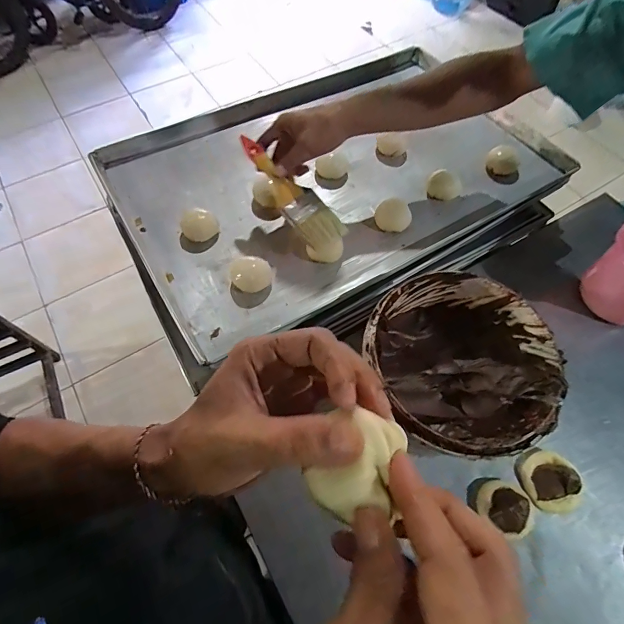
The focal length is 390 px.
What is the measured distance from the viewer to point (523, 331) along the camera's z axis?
52.2 cm

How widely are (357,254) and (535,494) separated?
412mm

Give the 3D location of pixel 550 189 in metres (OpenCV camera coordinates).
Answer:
(0.425, -0.218, 0.691)

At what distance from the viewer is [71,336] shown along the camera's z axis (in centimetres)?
160.3

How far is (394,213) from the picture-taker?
62.1 centimetres

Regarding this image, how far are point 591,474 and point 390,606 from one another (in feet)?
1.785

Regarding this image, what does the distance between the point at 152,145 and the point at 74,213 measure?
1484mm

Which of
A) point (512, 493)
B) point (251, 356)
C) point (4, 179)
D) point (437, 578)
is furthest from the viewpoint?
point (4, 179)

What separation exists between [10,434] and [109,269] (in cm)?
157.3

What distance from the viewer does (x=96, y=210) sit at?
1.865 meters

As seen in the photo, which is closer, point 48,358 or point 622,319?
point 622,319

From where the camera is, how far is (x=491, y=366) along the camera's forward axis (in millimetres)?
501

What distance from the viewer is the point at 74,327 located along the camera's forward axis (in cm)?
162.9

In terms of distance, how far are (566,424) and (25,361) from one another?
1.625m

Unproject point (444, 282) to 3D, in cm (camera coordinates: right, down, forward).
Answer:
(17.7, -3.9, 51.8)

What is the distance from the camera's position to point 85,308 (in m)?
1.658

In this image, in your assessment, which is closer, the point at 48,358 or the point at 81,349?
the point at 48,358

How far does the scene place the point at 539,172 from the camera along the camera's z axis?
687 mm

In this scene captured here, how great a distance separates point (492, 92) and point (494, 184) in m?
0.170

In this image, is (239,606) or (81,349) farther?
(81,349)

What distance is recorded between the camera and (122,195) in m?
0.656

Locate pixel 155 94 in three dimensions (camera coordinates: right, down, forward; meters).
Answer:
(-0.950, -1.320, 2.357)

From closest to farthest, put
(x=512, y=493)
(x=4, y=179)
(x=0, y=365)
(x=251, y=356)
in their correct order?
(x=251, y=356), (x=512, y=493), (x=0, y=365), (x=4, y=179)
